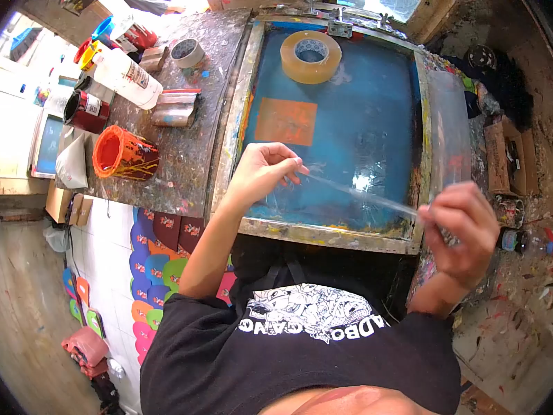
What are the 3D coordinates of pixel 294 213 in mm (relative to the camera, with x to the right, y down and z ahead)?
(38, 11, 438)

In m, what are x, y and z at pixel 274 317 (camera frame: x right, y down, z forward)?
(-0.004, 0.171, 0.297)

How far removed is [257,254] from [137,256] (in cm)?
105.7

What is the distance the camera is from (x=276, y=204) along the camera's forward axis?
0.442 metres

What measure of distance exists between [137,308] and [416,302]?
154.8cm

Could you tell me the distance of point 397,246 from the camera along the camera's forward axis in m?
0.387

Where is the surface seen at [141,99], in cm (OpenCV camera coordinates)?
(-33.1, -26.1, 39.1)

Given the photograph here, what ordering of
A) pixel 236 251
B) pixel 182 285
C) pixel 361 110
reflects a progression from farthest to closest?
pixel 236 251
pixel 361 110
pixel 182 285

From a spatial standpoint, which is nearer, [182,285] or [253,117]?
[182,285]

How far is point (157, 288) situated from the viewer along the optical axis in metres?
1.091

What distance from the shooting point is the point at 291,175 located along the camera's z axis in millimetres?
353

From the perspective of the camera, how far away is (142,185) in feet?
1.523

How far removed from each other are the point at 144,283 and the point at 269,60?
1358 millimetres

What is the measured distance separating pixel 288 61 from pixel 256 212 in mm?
345

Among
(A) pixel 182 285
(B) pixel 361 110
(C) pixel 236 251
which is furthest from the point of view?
(C) pixel 236 251

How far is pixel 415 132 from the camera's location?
0.398 meters

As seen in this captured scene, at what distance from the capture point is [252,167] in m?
0.297

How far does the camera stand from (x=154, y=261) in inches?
42.75

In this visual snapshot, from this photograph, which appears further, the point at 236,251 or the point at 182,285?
the point at 236,251

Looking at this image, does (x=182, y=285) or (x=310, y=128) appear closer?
(x=182, y=285)

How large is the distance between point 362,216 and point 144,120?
0.598 metres

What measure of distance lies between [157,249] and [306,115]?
43.77 inches

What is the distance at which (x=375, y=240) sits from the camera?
39.3cm
